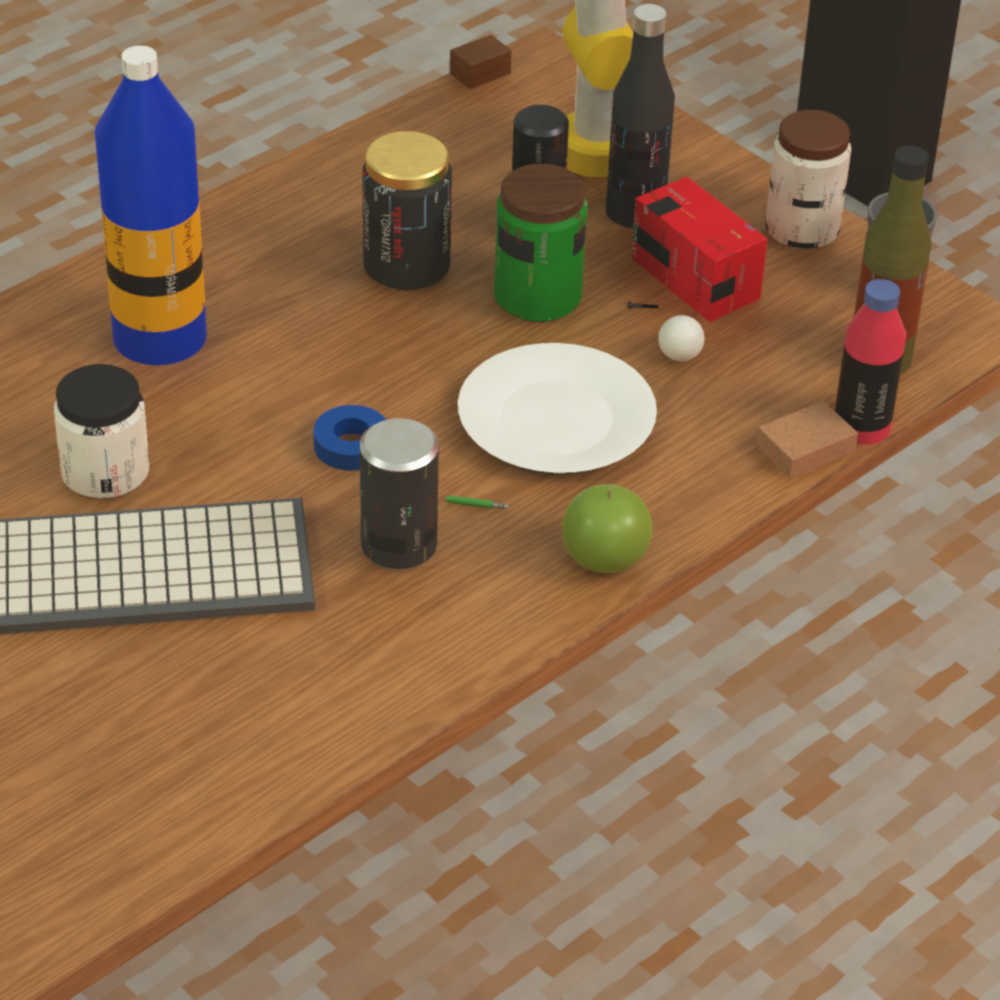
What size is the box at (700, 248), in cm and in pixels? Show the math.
True size ≈ 15.3 cm
Endpoints: (637, 197), (760, 298)
Apparent size = √((760 − 637)² + (298 − 197)²) = 159 px
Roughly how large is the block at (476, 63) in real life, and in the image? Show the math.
True size ≈ 6.9 cm
Endpoints: (450, 73), (511, 50)
Apparent size = √((511 − 450)² + (73 − 50)²) = 65 px
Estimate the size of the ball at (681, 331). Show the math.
True size ≈ 4.2 cm
Endpoints: (681, 315), (681, 360)
Apparent size = 360 − 315 = 45 px
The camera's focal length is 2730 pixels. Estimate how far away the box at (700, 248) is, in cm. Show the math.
Distance from the camera = focal length × true size / apparent size = 2730 × 15.3 / 159 = 262.7 cm
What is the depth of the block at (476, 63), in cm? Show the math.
Distance from the camera = focal length × true size / apparent size = 2730 × 6.9 / 65 = 289.8 cm
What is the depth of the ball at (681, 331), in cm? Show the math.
Distance from the camera = focal length × true size / apparent size = 2730 × 4.2 / 45 = 254.8 cm
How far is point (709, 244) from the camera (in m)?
2.57
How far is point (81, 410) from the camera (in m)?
2.33
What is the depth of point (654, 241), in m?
2.62
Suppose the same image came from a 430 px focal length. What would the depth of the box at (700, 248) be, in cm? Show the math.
Distance from the camera = focal length × true size / apparent size = 430 × 15.3 / 159 = 41.4 cm
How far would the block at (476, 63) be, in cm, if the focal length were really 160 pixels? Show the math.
Distance from the camera = focal length × true size / apparent size = 160 × 6.9 / 65 = 17.0 cm
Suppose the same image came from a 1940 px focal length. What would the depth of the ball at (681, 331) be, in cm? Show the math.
Distance from the camera = focal length × true size / apparent size = 1940 × 4.2 / 45 = 181.1 cm
